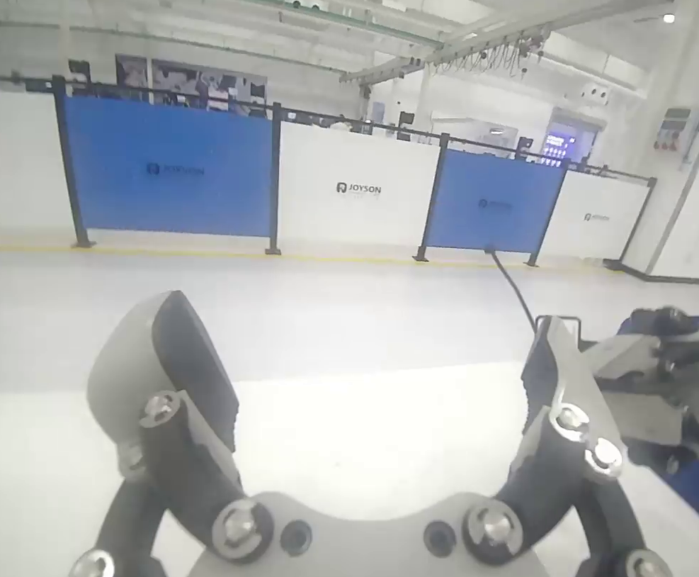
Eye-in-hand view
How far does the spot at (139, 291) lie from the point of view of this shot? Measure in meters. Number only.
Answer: 2.322
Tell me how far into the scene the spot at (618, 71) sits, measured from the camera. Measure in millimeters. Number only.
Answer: 4454
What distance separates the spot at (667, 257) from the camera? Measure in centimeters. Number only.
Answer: 389.2
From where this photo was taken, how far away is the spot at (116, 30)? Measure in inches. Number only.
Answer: 187.1
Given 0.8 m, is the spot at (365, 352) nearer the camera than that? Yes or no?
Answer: no
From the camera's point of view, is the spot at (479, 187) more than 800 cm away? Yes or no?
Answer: no
